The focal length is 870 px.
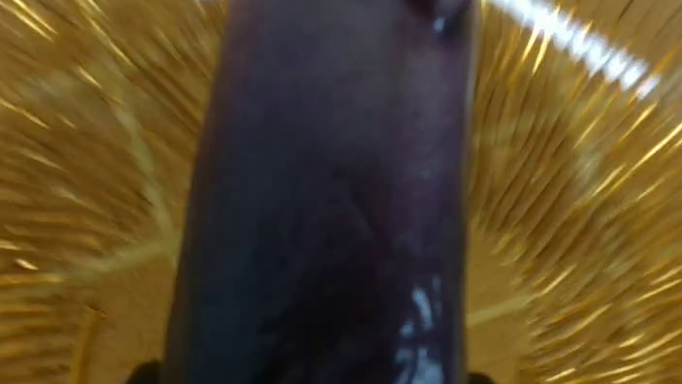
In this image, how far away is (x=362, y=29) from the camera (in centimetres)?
10.7

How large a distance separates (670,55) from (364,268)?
14.5 centimetres

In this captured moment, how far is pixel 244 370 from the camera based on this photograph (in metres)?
0.102

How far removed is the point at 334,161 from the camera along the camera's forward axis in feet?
0.347

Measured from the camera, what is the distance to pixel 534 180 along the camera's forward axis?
21.8 cm

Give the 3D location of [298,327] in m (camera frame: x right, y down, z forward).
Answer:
(-0.005, 0.016, 0.103)

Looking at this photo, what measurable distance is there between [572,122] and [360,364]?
0.441 ft

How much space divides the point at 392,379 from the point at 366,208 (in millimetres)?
21

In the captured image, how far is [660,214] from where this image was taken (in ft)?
0.750

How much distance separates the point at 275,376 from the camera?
102 mm

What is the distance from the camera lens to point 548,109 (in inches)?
8.57

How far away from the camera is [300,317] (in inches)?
4.07

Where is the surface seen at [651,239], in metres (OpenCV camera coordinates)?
(0.077, 0.012, 0.224)

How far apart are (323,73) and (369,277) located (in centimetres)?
2.5

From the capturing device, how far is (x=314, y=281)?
0.104 m

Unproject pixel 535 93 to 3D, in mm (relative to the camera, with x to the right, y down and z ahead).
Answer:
(47, -24, 215)
